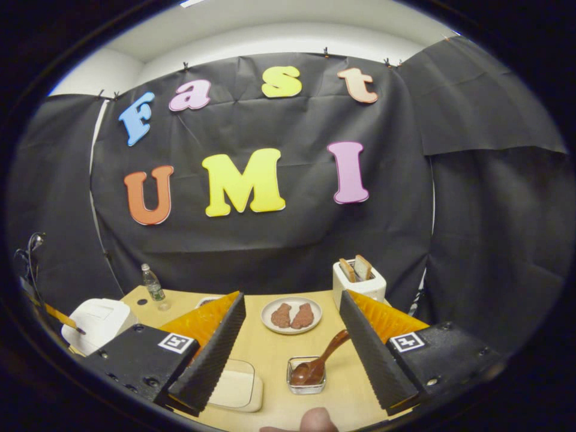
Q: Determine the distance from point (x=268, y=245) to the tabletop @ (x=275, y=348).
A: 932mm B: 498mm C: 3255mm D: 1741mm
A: B: 498mm
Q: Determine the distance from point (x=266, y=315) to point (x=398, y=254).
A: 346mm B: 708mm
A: B: 708mm
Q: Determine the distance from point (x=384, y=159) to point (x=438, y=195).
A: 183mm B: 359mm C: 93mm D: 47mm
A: B: 359mm
